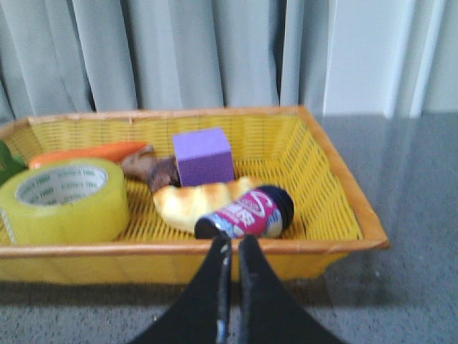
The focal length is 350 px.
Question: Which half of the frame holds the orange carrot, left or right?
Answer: left

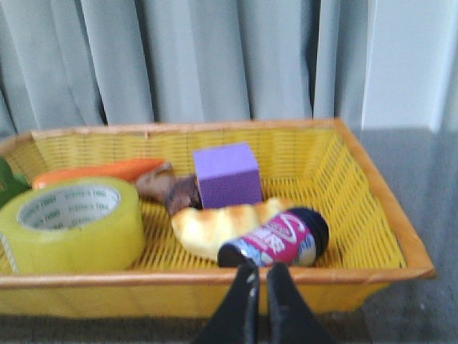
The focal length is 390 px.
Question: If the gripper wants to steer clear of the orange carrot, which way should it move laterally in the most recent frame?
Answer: right

